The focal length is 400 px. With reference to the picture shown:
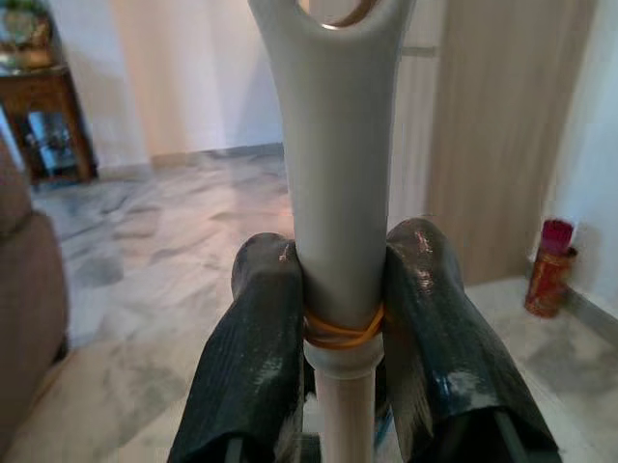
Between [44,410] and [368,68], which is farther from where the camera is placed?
[44,410]

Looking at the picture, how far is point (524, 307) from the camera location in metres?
1.272

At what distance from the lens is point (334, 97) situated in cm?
6.5

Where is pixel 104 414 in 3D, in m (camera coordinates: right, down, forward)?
(-0.521, 0.461, 0.984)

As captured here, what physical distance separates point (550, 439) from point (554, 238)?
4.058 feet

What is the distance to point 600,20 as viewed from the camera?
1.031 meters

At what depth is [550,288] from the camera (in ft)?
3.872

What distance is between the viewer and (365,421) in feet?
0.395

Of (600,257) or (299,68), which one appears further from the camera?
(600,257)

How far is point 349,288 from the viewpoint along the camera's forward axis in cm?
8.3

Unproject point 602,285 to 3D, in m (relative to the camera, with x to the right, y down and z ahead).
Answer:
(0.837, 0.156, 1.134)

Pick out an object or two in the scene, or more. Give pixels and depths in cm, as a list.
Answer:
- broom handle [332,145]: 6.9 cm

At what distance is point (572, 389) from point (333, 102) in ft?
3.996

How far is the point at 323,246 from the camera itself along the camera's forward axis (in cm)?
8.0

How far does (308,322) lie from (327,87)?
0.051 m

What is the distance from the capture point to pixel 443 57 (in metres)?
1.012

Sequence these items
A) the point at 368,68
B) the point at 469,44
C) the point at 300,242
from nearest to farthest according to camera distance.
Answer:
the point at 368,68 → the point at 300,242 → the point at 469,44

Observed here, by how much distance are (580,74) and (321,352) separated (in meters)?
1.335
